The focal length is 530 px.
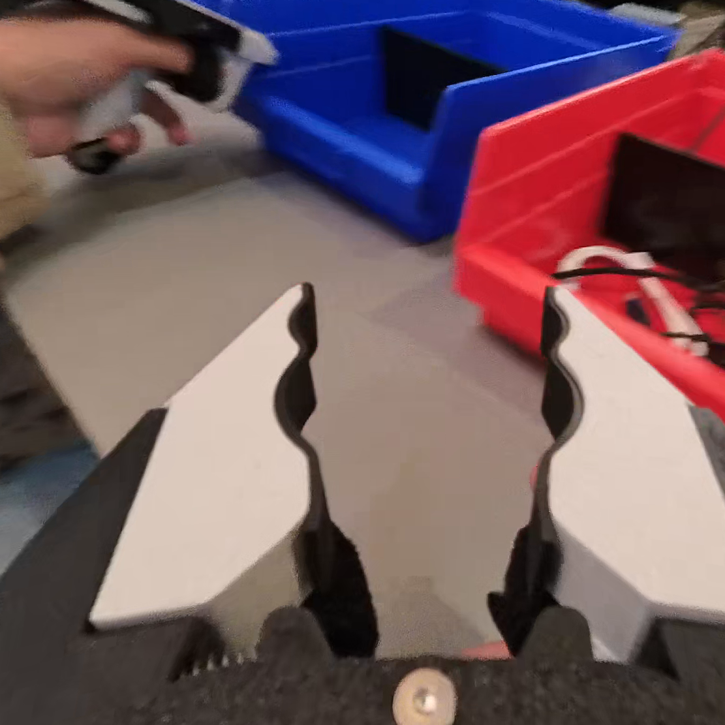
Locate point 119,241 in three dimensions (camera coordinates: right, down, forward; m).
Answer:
(-0.140, -0.074, 0.336)

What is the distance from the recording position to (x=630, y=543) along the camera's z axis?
0.213 ft

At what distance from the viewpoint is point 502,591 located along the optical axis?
0.597 feet

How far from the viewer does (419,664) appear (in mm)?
54

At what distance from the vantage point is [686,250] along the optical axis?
11.59 inches

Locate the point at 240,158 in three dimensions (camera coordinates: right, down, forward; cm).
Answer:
(-8.9, -16.1, 42.1)

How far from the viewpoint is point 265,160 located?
0.419 meters

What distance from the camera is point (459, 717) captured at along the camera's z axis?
0.050m

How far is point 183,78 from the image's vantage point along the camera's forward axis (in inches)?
13.79

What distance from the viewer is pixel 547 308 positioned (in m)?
0.118

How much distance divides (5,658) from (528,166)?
0.822 feet

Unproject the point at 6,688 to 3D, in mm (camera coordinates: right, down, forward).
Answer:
(-35, 33, 62)

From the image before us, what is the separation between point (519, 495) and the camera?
8.19 inches
